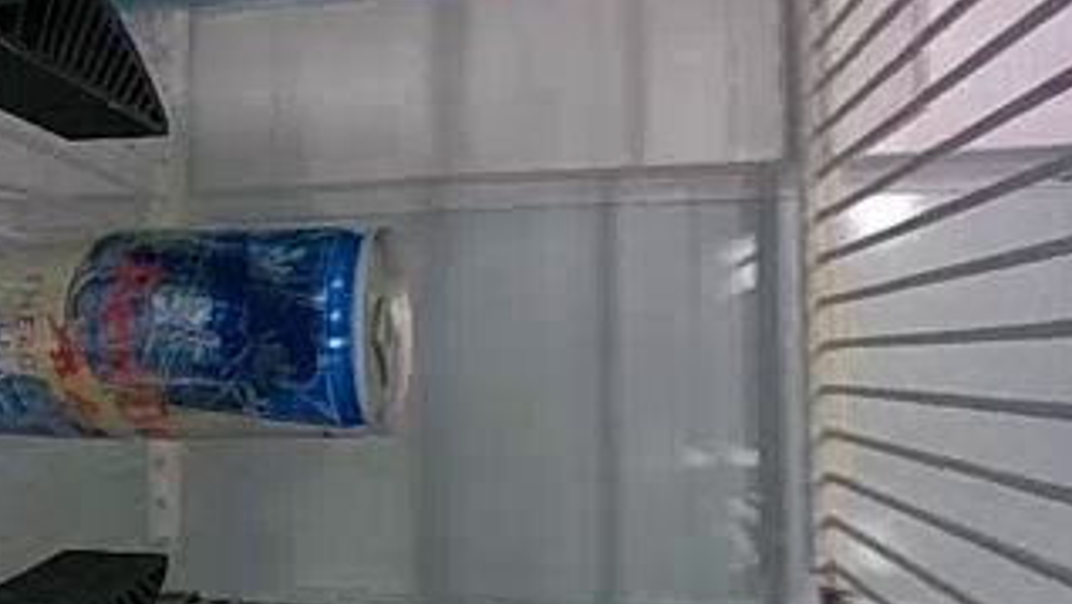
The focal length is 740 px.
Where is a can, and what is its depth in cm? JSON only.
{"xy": [197, 332], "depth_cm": 15.9}
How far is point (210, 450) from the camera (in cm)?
35.0
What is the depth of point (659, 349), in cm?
32.1
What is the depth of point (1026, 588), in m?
0.290
